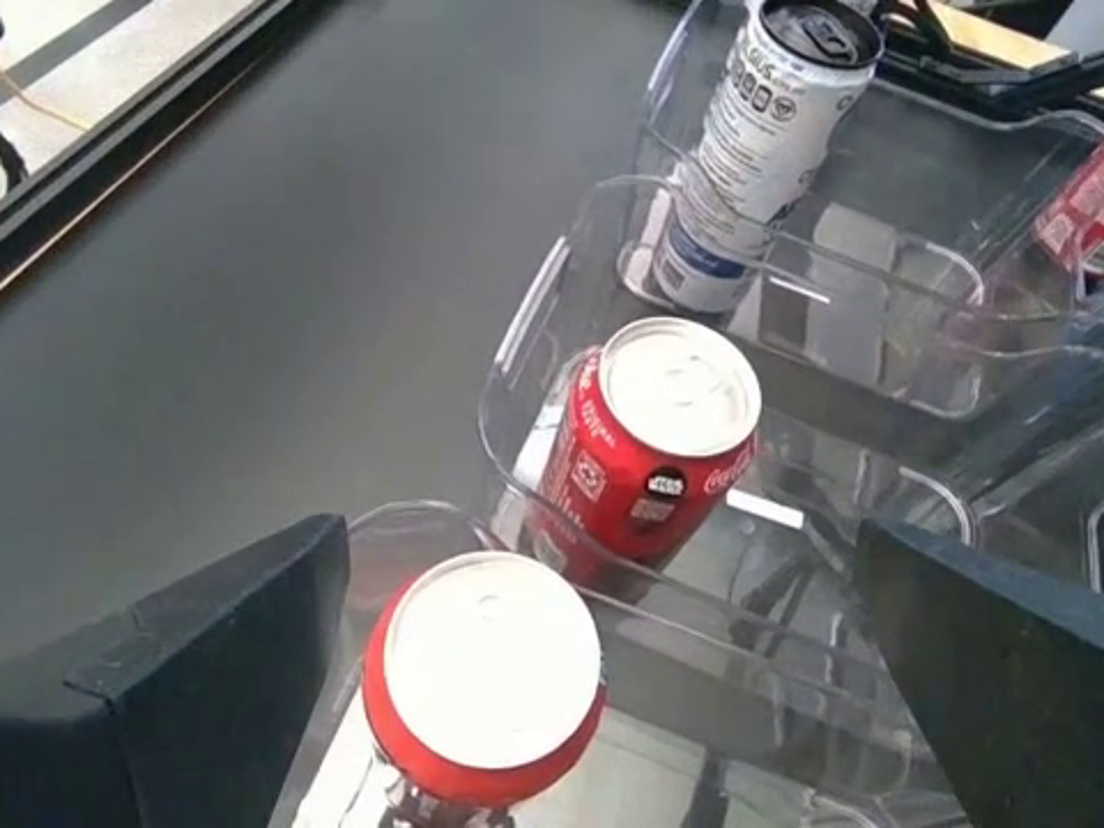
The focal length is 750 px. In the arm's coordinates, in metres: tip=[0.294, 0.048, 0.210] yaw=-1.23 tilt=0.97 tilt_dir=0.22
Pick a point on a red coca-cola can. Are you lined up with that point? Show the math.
Red coca-cola can: at (656, 435)
Where the gripper would land if lowered vertically: (527, 705)
Error right in the image ≈ 0.038 m
Error up in the image ≈ 0.081 m
Image right, in the arm's axes = (cos(yaw), sin(yaw)) = (cos(-1.23), sin(-1.23)) = (0.334, -0.942)
Image up, in the arm's axes = (-sin(yaw), cos(yaw)) = (0.942, 0.334)
Move = error right · image right + error up · image up = 0.038 · (0.334, -0.942) + 0.081 · (0.942, 0.334) = (0.089, -0.009) m
Target = tip + move = (0.294, 0.048) + (0.089, -0.009) = (0.383, 0.039) m
Length of the move = √(0.089² + (-0.009)²) = 0.089 m
Lined up (within 0.02 m)? 0.089 ≥ 0.02, so no
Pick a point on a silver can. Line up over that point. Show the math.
Silver can: at (808, 44)
Where the gripper would land if lowered vertically: (527, 705)
Error right in the image ≈ 0.106 m
Error up in the image ≈ 0.254 m
Image right, in the arm's axes = (cos(yaw), sin(yaw)) = (cos(-1.23), sin(-1.23)) = (0.334, -0.942)
Image up, in the arm's axes = (-sin(yaw), cos(yaw)) = (0.942, 0.334)
Move = error right · image right + error up · image up = 0.106 · (0.334, -0.942) + 0.254 · (0.942, 0.334) = (0.275, -0.015) m
Target = tip + move = (0.294, 0.048) + (0.275, -0.015) = (0.569, 0.033) m
Length of the move = √(0.275² + (-0.015)²) = 0.275 m
Already lined up (within 0.02 m)? 0.275 ≥ 0.02, so no
